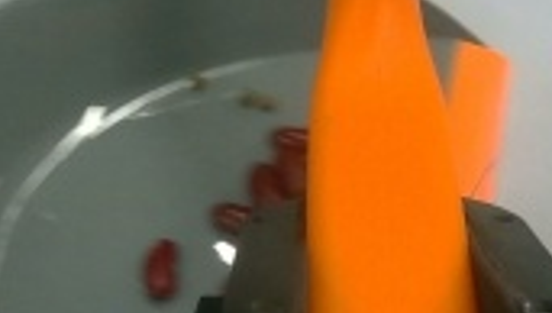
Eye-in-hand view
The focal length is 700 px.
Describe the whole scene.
Several dark red, bean-like pieces lie on a smooth grey surface with a curved, shiny rim, along with a couple of small brownish bits. A bright orange piece fills much of the right side, with dark grey parts on either side of it and another orange piece behind. The image is blurry, and a pale surface shows at the right edge.
How far off is the spot near (379, 75) from whoever took this picture? Round it. Answer in a sentence.
I'd estimate 4 in.
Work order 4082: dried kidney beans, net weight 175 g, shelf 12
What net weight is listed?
The listed net weight is 175 g.
Estimate, in the real 3D scene, the distance from pixel (440, 150) to pixel (30, 53). Round it. Tell me briefly.
6 in or so.
how far the beans near (256, 182) from the spot near (379, 75)
Round it. Tell me briefly.
Approximately 3 in.
How far does the beans near (256, 182) lie from the point of view of this shot? Round it. Answer in a sentence.
Its depth is about 8 in.
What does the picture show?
A blurry close-up shows small red, bean-like pieces in a grey, round-edged container, partly hidden by a bright orange part in front.
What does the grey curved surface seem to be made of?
Shiny metal, by its look
